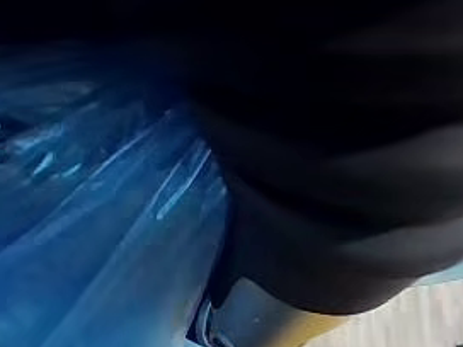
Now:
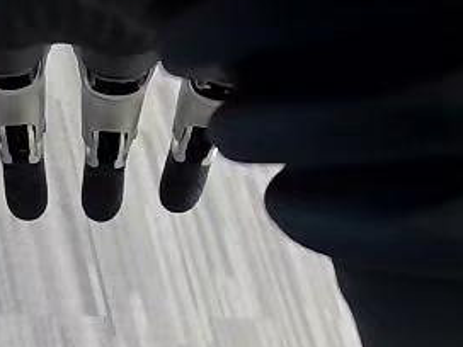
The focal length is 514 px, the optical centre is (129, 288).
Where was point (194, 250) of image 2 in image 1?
hidden
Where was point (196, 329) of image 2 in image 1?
hidden
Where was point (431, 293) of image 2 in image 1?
on the gripper
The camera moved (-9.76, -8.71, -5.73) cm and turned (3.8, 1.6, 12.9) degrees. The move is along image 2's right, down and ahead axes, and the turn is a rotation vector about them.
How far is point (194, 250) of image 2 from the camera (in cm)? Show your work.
Same point in image 1: hidden, so can't triangulate
Estimated depth ≈ 120.8 cm
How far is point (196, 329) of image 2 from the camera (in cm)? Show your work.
Same point in image 1: hidden, so can't triangulate
Estimated depth ≈ 111.6 cm
